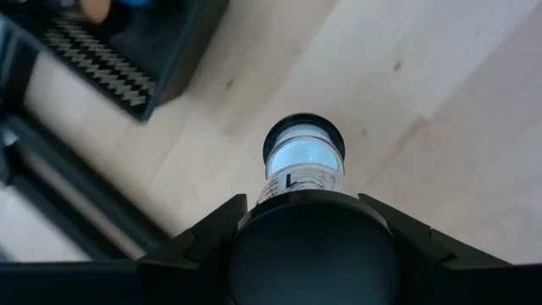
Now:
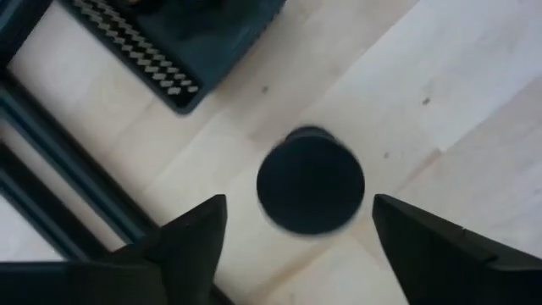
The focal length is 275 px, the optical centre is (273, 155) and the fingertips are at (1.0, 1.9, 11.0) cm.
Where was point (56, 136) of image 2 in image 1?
[65, 155]
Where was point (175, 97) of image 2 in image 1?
[138, 106]
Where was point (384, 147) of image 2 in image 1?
[362, 125]
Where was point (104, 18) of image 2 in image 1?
[74, 44]
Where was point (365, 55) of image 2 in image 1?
[323, 29]
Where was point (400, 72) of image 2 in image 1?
[363, 40]
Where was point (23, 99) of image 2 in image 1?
[36, 129]
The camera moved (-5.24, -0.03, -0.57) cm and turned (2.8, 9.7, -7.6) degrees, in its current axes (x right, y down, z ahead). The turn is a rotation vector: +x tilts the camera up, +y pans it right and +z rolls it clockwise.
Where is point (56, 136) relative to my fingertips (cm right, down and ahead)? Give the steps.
Same point in image 1: (65, 155)
Lens distortion: small
Without the rotation = (65, 155) rotated by (-2.8, -9.7, 7.6) degrees = (-18, 134)
Shift in x = -18 - 56 = -74 px
Pixels from centre = -18 - 273 = -291 px
Depth = (focal length × move right - pixels from centre × move ahead) / shift = (275 × (-5.24) - (-291) × (-0.57)) / (-74) = (-1441 - 165.87) / (-74) = -1606.87 / (-74) = 21.7 cm
Right of the camera ≈ -17.3 cm
Down from the camera ≈ -1.5 cm
Offset = (right, down, depth) - fingertips = (-17.3, -1.5, 21.7) - (1.0, 1.9, 11.0) = (-18.3, -3.4, 10.7) cm
Between the fingers? no
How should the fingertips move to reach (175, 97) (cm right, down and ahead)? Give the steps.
Same point in image 1: (138, 106)
Lens distortion: small
Without the rotation = (138, 106) rotated by (-2.8, -9.7, 7.6) degrees = (84, 93)
Shift in x = 84 - 175 = -91 px
Pixels from centre = 84 - 273 = -189 px
Depth = (focal length × move right - pixels from centre × move ahead) / shift = (275 × (-5.24) - (-189) × (-0.57)) / (-91) = (-1441 - 107.73) / (-91) = -1548.73 / (-91) = 17.0 cm
Right of the camera = (x - centre x) × depth / focal length = (175 - 273) × 17.0 / 275 = -6.1 cm
Down from the camera = (y - centre y) × depth / focal length = (97 - 155) × 17.0 / 275 = -3.6 cm
Offset = (right, down, depth) - fingertips = (-6.1, -3.6, 17.0) - (1.0, 1.9, 11.0) = (-7.1, -5.5, 6.0) cm
Between the fingers? no
